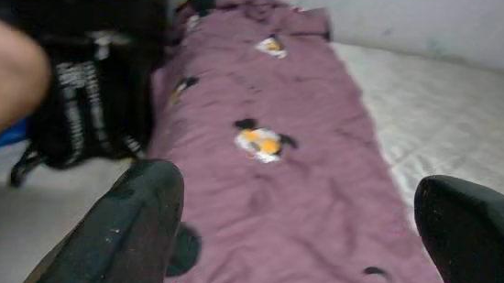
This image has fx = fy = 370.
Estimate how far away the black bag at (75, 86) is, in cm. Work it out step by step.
Actual size ≈ 36.7 cm
Edges: (71, 36), (81, 162)
Apparent size = sqrt((81 - 71)^2 + (162 - 36)^2) = 126 px
Depth = focal length * actual size / apparent size = 370 * 36.7 / 126 = 107.8 cm
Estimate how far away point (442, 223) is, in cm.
8.9
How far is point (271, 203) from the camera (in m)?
0.571
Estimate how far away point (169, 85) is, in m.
1.000
